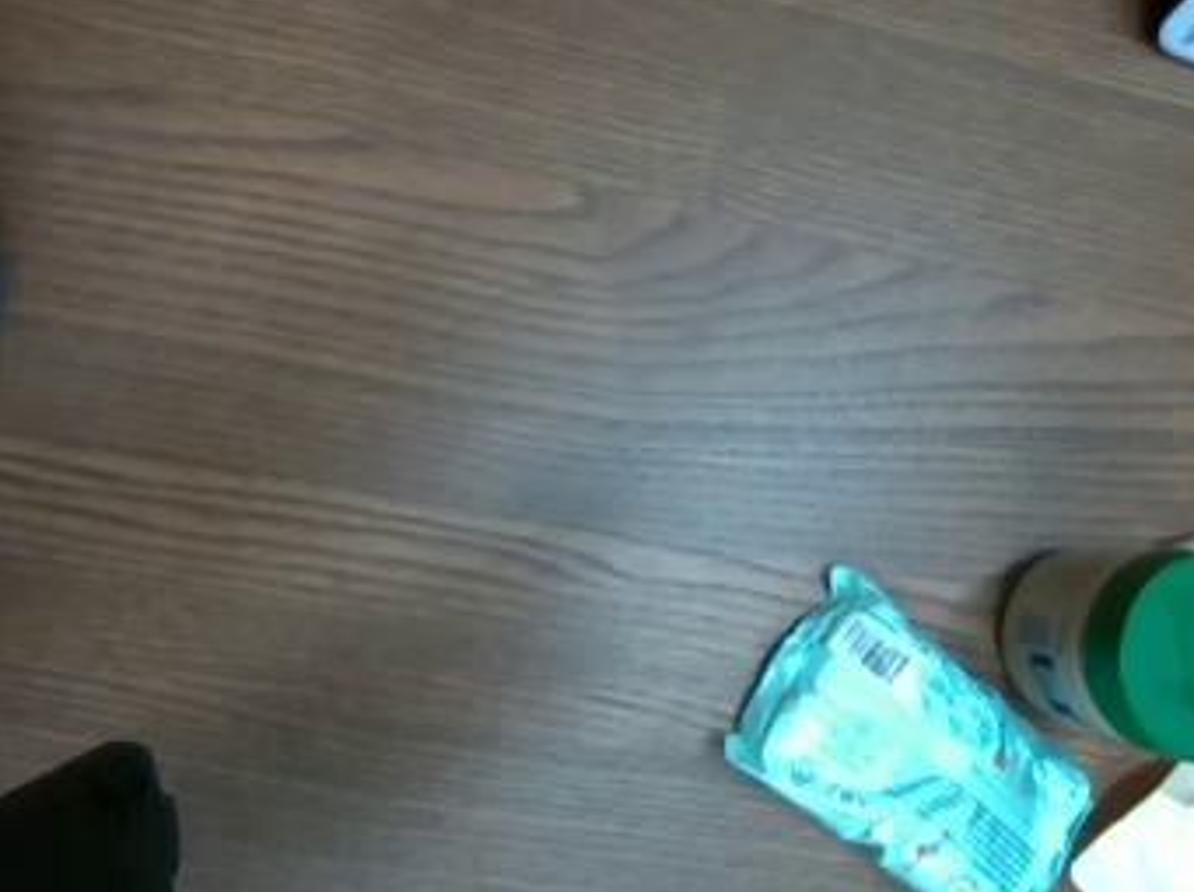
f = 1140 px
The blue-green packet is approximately 0.07 m in width.
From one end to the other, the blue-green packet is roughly 0.12 m.
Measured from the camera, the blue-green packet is 0.39 m away.
